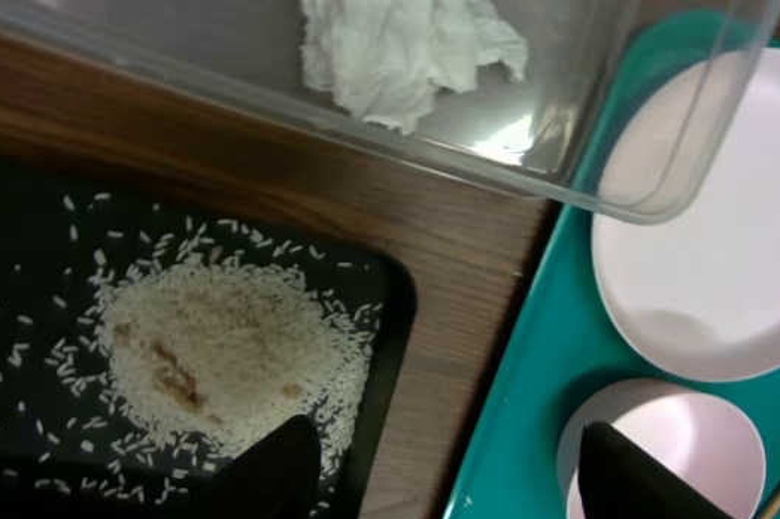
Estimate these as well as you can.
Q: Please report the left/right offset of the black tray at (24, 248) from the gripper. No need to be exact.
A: 20 cm left.
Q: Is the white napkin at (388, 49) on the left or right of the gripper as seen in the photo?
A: Left.
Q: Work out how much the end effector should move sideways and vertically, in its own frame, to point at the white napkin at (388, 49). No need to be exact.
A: 3 cm left, 7 cm up.
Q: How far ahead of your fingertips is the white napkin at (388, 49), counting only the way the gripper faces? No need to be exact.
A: Around 15 cm.
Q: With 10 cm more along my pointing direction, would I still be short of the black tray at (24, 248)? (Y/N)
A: Y.
